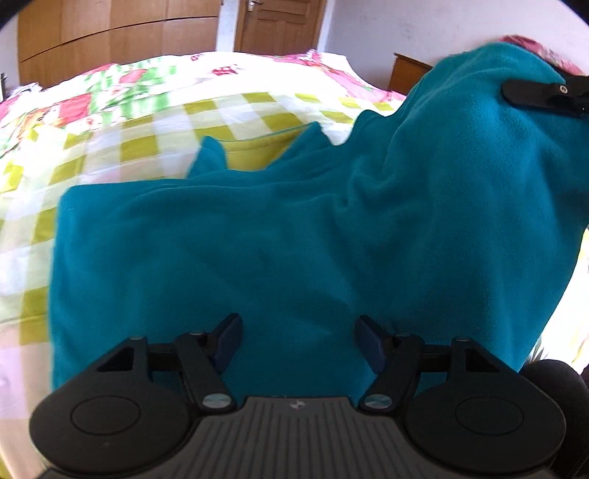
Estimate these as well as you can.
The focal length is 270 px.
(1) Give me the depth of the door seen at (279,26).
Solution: 79.2in
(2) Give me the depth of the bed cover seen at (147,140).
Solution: 12.9in
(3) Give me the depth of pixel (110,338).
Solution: 5.1in
